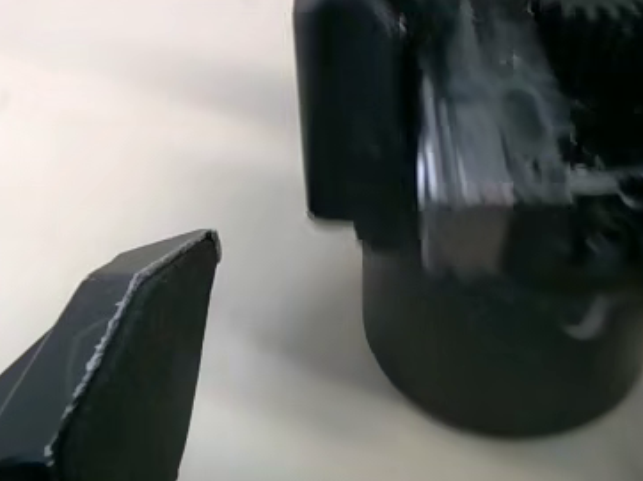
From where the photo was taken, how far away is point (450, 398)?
9.9 centimetres

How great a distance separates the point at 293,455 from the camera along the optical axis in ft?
0.333

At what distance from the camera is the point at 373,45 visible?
0.062m

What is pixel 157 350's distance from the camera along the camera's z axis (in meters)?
0.078

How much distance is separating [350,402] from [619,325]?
4.2 centimetres

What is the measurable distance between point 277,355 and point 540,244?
6.2 cm

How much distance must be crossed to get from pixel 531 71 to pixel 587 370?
0.045 metres

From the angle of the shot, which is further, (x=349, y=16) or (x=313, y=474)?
(x=313, y=474)

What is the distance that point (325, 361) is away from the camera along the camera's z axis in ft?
0.367

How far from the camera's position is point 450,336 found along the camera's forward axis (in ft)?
0.298

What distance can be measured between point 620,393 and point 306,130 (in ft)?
0.203

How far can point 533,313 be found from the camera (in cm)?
8.0

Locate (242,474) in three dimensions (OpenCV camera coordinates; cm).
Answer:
(-1.1, 3.2, 9.9)

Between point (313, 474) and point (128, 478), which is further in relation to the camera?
point (313, 474)

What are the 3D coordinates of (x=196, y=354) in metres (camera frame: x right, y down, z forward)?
(-0.015, 0.014, 0.090)

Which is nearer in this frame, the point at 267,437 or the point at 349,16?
the point at 349,16

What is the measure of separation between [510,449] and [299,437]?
30mm

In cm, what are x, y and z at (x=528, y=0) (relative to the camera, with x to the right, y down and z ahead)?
(2.2, -2.5, 7.1)

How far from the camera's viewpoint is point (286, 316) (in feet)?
0.383

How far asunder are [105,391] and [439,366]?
0.046 metres

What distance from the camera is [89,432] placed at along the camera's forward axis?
65 millimetres
